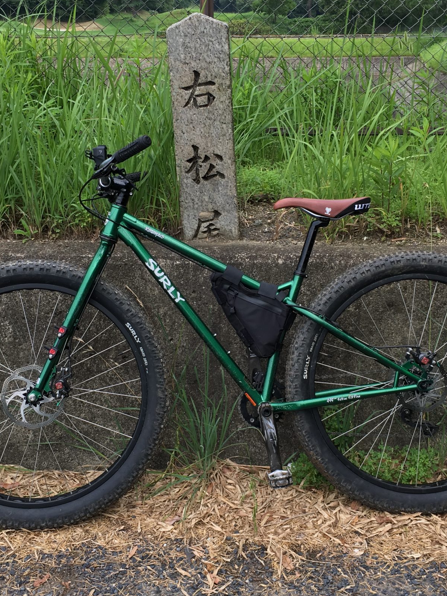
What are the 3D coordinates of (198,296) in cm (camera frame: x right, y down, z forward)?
(-11, -1, 279)

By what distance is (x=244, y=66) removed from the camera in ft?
11.8

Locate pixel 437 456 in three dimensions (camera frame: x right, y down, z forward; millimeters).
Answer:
(905, 671, 2802)

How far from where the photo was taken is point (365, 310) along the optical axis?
9.15 feet

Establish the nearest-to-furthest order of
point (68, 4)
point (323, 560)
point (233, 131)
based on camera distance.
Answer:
point (323, 560)
point (233, 131)
point (68, 4)

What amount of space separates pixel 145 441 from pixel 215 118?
1332mm

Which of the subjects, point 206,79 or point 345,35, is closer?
point 206,79

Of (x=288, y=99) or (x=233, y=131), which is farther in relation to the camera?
(x=288, y=99)

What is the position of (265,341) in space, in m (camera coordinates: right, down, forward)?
(0.16, 0.16, 2.45)

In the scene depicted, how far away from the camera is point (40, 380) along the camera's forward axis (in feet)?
7.94

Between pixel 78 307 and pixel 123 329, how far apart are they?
191mm

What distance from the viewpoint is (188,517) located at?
2.61 metres

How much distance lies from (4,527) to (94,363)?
0.72m

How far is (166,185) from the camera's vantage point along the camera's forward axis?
299 centimetres

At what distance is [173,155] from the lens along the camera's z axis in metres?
3.00

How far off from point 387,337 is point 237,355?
649 mm

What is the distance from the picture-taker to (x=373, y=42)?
359 centimetres

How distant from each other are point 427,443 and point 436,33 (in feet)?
7.54

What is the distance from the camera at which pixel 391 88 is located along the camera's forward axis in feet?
11.8

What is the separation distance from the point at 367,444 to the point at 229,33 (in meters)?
1.83

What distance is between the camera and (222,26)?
259 cm

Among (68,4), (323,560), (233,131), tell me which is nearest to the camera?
(323,560)
